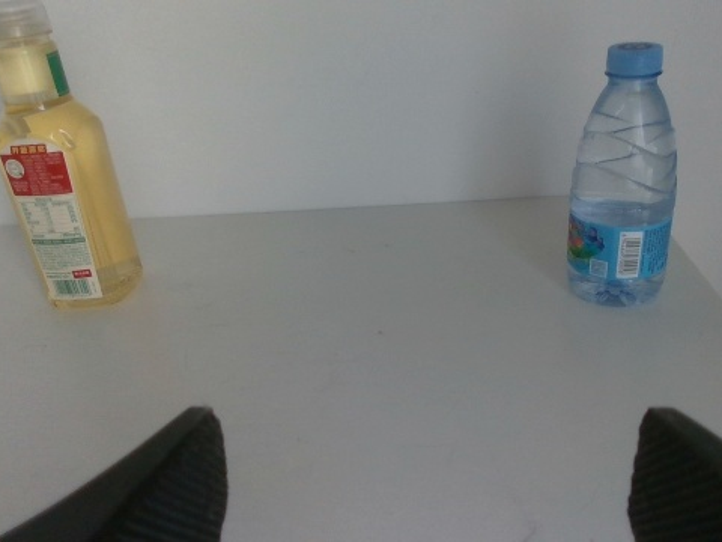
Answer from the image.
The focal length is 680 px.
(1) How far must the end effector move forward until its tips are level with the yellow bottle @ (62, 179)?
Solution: The yellow bottle @ (62, 179): 34.3 cm.
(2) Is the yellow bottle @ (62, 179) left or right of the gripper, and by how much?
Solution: 22.8 cm left, roughly.
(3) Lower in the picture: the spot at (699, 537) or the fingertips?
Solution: The spot at (699, 537) is lower in the picture.
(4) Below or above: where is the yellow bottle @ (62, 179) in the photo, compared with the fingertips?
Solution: The yellow bottle @ (62, 179) appears above the fingertips in the photo.
